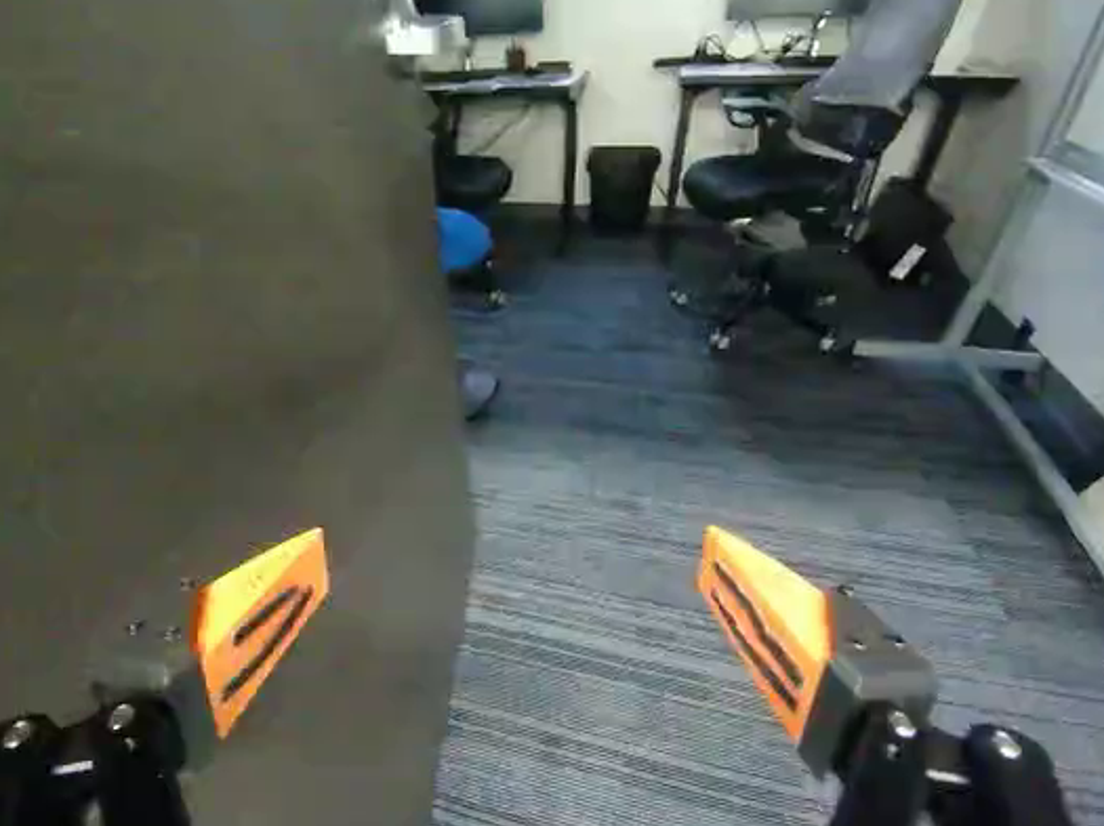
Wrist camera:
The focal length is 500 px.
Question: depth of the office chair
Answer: 162 cm

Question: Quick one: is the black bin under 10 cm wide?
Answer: No

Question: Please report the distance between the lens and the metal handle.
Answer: 53 cm

